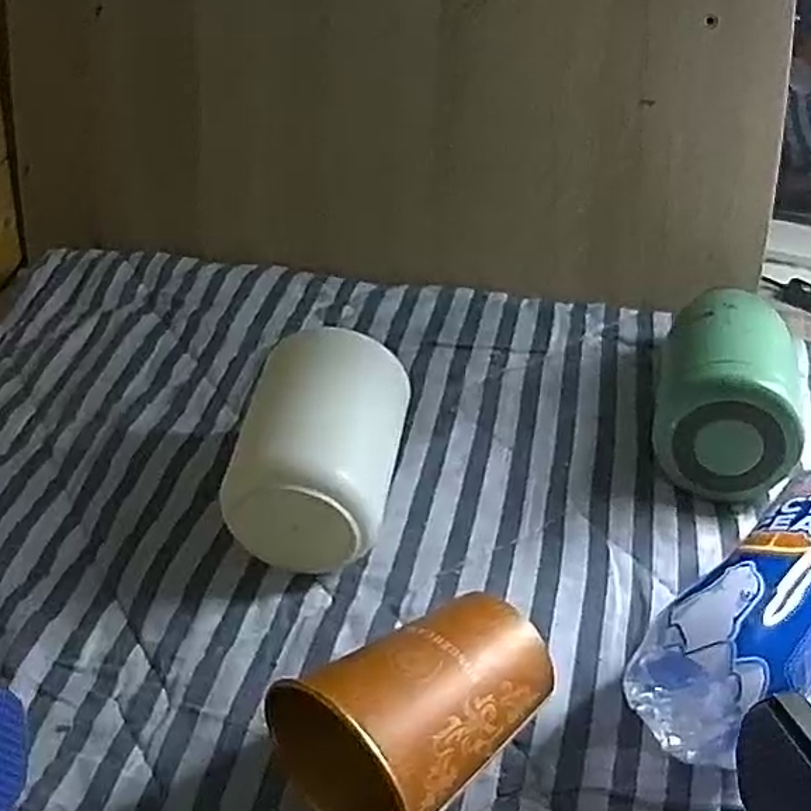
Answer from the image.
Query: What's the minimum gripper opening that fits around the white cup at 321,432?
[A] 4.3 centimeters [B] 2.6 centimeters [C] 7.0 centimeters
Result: [C]
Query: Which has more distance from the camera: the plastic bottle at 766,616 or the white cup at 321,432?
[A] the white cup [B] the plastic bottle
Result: [A]
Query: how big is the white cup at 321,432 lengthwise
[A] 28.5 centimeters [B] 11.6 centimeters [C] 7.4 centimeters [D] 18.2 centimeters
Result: [B]
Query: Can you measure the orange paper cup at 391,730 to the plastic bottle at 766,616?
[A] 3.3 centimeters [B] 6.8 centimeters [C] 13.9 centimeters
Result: [C]
